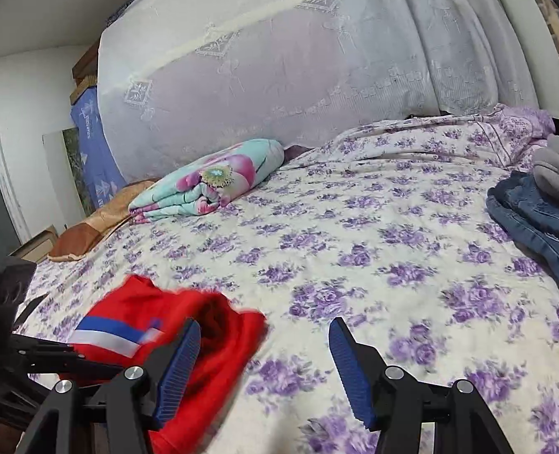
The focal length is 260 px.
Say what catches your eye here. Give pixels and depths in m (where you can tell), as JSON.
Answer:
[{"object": "red pants", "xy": [201, 362]}, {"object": "folded floral blanket", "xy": [209, 181], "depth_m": 0.626}]

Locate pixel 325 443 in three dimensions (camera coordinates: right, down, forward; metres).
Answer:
(0.030, 0.128, 0.112)

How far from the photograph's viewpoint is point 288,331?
21.8 centimetres

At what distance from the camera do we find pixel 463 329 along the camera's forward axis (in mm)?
161

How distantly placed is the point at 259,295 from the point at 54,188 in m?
1.904

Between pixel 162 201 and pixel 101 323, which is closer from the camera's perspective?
pixel 101 323

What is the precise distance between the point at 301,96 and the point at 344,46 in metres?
0.250

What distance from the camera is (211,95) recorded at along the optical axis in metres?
0.921

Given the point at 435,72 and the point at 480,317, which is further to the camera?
the point at 435,72

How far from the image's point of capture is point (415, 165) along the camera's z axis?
0.586 meters

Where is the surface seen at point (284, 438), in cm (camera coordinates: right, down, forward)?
(0.5, 13.1, 12.0)

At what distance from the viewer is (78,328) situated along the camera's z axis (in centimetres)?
21.0

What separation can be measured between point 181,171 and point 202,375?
791mm

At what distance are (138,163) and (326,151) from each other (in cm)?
93.1

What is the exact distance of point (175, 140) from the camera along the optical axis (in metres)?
1.053

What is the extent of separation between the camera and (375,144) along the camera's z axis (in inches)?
27.85

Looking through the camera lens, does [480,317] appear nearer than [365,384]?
No

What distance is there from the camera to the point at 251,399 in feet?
0.509
